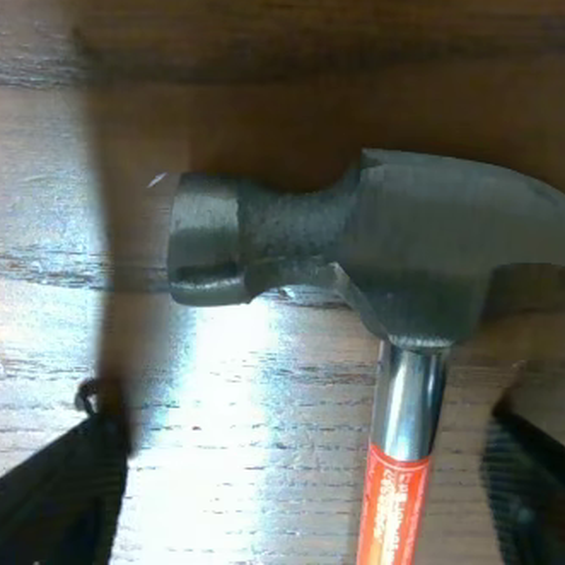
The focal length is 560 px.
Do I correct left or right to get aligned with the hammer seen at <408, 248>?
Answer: Hmm, right.
